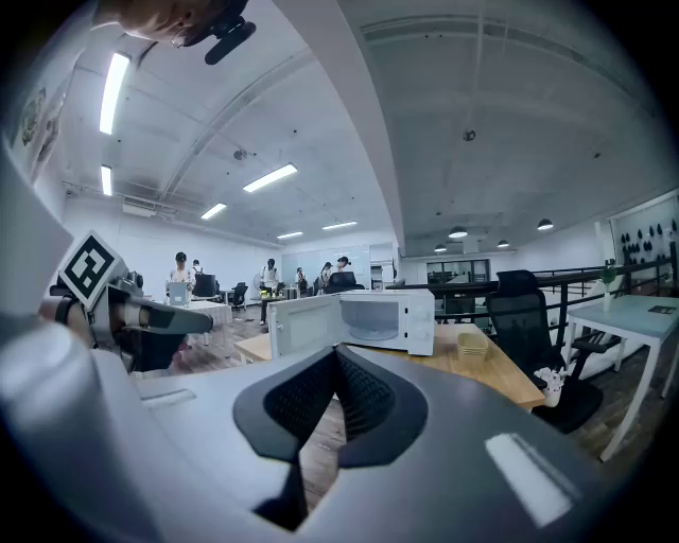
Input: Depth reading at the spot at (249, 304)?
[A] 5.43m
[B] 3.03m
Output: A
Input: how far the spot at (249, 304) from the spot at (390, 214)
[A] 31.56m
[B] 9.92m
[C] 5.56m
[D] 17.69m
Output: C
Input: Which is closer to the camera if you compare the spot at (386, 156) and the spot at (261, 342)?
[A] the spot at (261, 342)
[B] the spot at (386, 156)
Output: A
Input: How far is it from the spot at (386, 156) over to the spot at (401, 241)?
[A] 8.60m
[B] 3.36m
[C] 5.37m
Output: B
